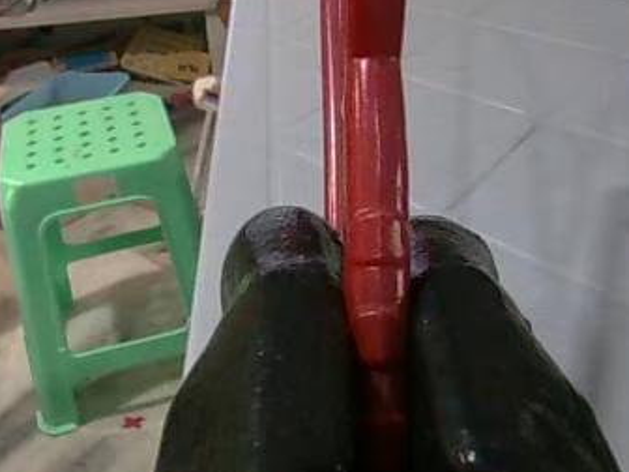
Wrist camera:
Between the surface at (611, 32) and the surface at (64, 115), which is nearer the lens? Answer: It looks like the surface at (611, 32) is nearer.
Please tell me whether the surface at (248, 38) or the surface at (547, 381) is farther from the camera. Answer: Farther: the surface at (248, 38)
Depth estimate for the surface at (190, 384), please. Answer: About 7.0 cm from the camera.
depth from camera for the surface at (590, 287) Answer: That's 27.4 cm.
